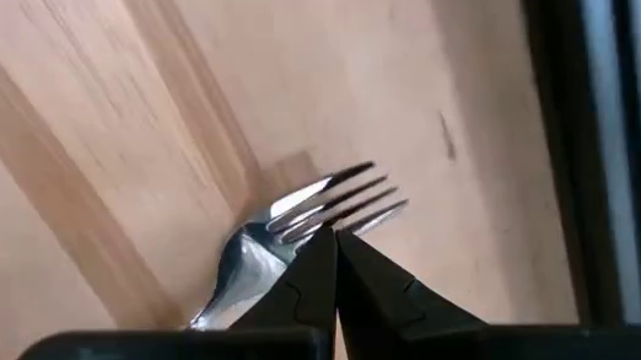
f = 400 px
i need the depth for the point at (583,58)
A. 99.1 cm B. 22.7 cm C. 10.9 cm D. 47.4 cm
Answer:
C
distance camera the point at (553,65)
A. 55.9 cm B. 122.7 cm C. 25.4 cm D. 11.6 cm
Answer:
D
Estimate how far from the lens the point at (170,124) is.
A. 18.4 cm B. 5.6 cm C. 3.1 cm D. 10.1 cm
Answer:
D
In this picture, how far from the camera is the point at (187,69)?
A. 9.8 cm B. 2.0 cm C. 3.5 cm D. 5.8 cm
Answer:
A
